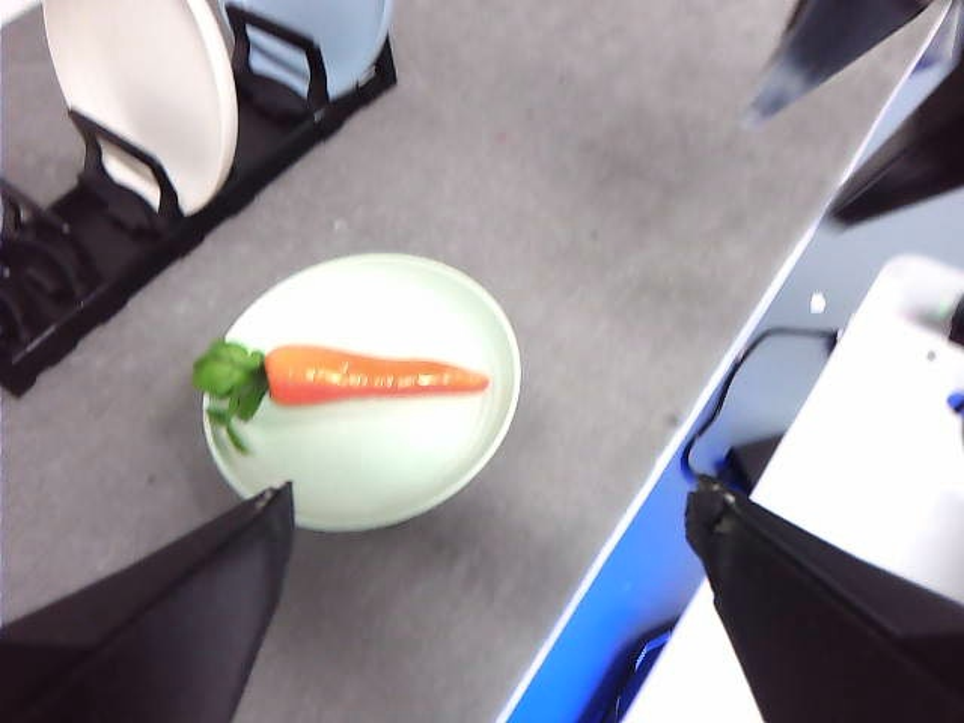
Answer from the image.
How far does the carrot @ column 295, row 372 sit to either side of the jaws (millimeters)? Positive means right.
-122
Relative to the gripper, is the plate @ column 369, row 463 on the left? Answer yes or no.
yes
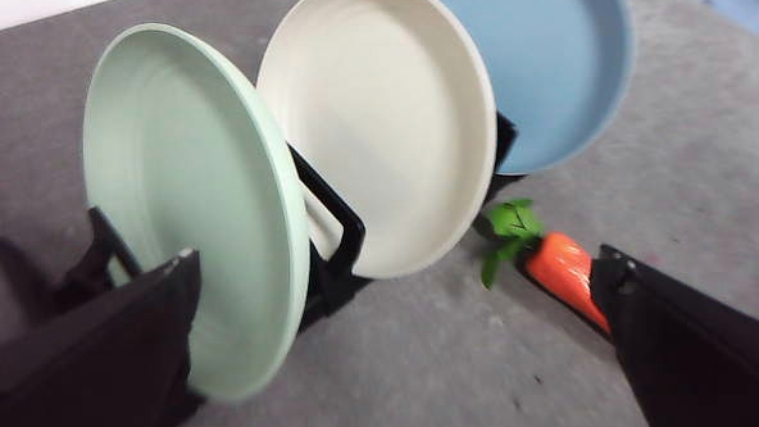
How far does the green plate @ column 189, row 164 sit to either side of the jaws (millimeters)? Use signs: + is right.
-126
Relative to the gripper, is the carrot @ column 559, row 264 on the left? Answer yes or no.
no
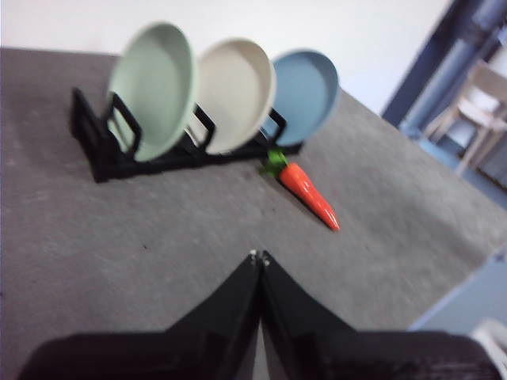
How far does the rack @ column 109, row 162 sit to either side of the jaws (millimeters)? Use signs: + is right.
-205
